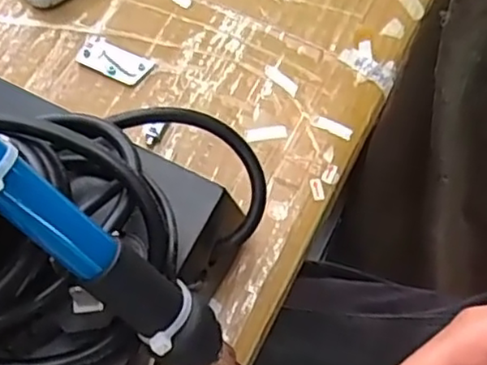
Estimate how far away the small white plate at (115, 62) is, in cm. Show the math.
Edge pixels: (82, 46), (148, 75)
Real span ≈ 3.6 cm
Span in the image = √((148 - 82)² + (75 - 46)²) = 72 px
Focal length ≈ 650 px
Distance from the camera = focal length · real span / span in the image = 650 · 3.6 / 72 = 32.5 cm
